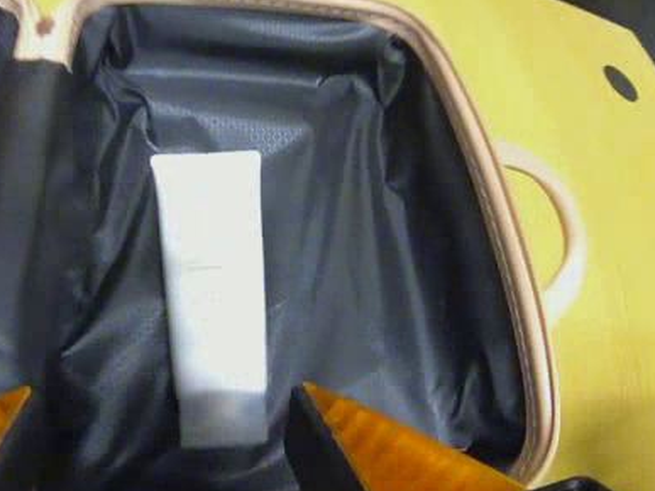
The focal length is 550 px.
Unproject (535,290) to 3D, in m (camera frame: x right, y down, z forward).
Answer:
(0.101, 0.026, 0.246)

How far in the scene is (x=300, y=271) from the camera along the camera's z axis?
0.266 metres

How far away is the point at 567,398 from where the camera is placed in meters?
0.323

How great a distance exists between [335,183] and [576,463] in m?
0.264

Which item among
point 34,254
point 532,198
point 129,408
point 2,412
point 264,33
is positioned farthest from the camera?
point 532,198

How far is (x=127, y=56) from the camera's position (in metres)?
0.271

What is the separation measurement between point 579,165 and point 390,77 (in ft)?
0.707

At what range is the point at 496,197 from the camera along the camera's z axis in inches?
10.13

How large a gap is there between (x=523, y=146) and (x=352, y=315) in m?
0.237

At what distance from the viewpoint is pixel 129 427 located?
0.200m

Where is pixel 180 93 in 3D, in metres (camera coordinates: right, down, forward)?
(-0.082, -0.098, 0.288)

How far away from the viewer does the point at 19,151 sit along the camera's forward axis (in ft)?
0.589

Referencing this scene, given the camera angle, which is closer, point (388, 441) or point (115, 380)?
point (388, 441)

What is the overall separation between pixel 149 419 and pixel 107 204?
0.115 m

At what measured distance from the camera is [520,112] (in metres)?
0.427

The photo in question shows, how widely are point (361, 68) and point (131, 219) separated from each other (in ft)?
0.595

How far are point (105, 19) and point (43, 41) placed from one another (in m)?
0.051

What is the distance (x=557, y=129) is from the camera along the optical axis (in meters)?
0.438

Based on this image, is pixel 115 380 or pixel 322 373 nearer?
pixel 115 380

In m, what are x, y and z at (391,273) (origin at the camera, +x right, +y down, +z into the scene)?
(0.034, 0.017, 0.279)

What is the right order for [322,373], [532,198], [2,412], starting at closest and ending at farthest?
[2,412] → [322,373] → [532,198]

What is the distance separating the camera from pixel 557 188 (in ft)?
1.294

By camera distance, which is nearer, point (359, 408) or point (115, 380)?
point (359, 408)
